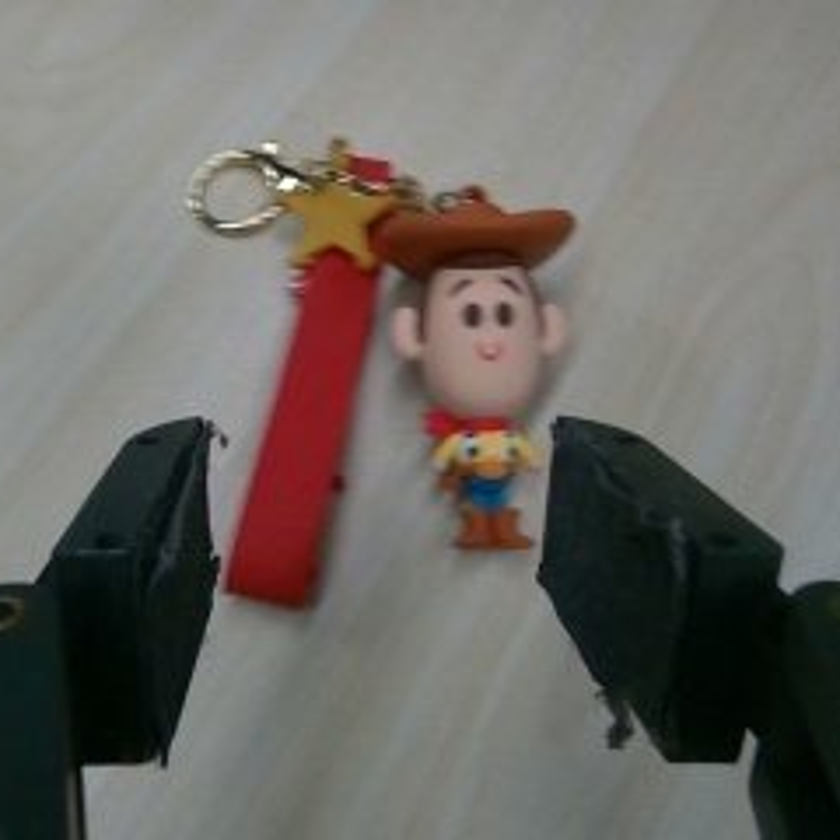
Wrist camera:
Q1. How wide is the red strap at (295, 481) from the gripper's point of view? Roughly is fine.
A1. I'd say 16 mm.

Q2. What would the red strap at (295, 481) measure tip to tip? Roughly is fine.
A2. It comes to about 77 mm.

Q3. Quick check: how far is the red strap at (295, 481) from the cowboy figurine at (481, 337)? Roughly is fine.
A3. I get 46 mm.

